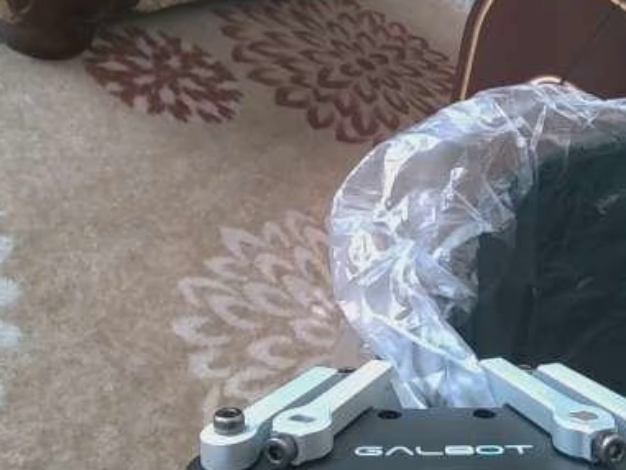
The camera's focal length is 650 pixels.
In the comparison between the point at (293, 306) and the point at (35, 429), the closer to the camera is the point at (35, 429).
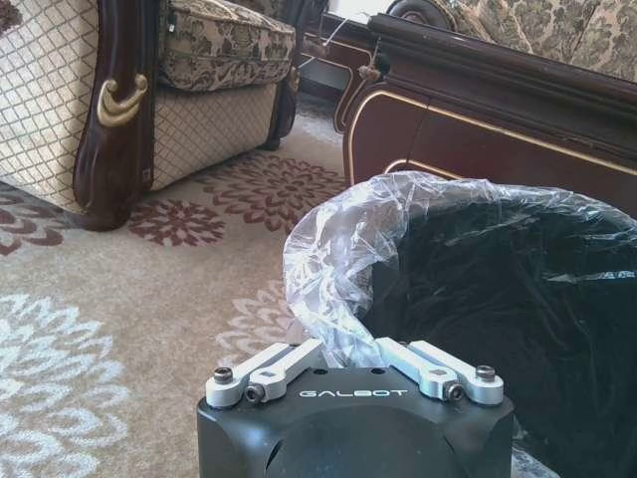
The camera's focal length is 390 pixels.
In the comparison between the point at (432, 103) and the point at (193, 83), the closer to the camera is the point at (432, 103).
